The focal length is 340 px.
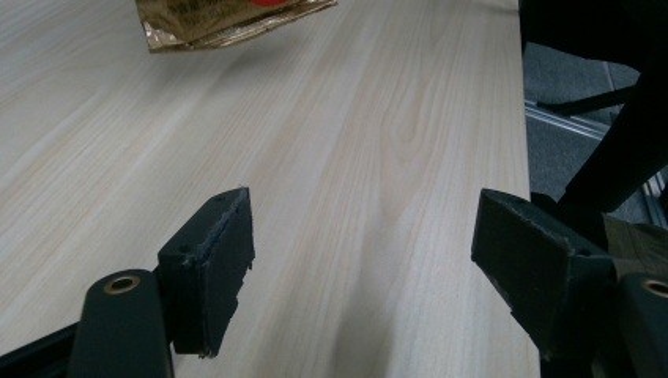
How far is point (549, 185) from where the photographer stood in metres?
1.093

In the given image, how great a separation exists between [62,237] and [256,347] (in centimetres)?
8.6

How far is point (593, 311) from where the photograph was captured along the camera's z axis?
0.220 ft

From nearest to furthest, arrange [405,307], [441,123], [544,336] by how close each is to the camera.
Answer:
[544,336], [405,307], [441,123]

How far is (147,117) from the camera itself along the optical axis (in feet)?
0.552

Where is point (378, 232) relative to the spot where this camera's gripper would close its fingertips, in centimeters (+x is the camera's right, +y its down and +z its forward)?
(1.0, 1.3, 3.8)

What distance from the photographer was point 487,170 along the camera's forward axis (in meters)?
0.181

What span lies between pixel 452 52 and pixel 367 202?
14.8cm

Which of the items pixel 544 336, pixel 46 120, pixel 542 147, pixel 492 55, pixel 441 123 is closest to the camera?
pixel 544 336

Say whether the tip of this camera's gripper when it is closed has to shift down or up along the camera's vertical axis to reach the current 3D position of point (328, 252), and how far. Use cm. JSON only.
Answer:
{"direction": "down", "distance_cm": 2.0}

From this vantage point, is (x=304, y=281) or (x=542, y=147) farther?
(x=542, y=147)

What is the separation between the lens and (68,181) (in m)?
0.143

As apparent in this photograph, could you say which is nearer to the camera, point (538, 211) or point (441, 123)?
point (538, 211)

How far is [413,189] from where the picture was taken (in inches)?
6.56

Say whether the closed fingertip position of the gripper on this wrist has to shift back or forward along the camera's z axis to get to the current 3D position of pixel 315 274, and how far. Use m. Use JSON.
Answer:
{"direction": "forward", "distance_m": 0.023}

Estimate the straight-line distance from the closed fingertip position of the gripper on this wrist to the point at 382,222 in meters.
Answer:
0.044

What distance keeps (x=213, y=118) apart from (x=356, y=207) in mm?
86

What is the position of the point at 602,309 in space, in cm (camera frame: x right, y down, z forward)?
(5.3, 2.4, 6.7)

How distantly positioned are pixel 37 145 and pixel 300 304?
13.6cm

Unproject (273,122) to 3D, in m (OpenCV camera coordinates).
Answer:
(-0.031, -0.035, 0.179)

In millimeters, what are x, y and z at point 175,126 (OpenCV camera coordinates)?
(-77, -30, 167)

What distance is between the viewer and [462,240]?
6.08 inches

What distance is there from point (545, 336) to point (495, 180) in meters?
0.119

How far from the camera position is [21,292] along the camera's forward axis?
11.7 cm

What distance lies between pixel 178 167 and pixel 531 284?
142 mm

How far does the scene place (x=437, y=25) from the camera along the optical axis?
25.8cm

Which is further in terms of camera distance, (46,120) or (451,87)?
(451,87)
